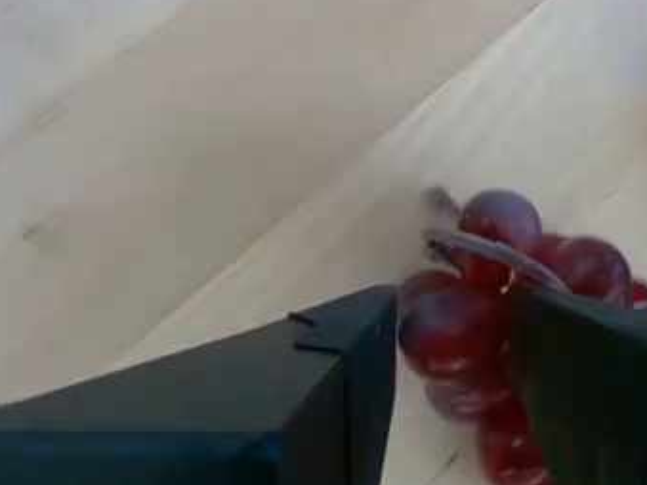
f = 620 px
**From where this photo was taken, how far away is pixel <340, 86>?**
14.2 centimeters.

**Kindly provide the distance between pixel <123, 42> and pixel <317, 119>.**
4.4 centimeters.

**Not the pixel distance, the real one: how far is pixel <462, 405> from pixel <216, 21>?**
9.6 centimeters.

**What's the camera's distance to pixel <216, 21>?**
13.6 centimeters.

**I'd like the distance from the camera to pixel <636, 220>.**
15.9 centimeters.

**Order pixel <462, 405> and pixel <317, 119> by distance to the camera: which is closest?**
Pixel <462, 405>.

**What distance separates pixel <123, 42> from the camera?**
13.3 centimeters.

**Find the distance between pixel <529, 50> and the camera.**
14.9 centimeters.

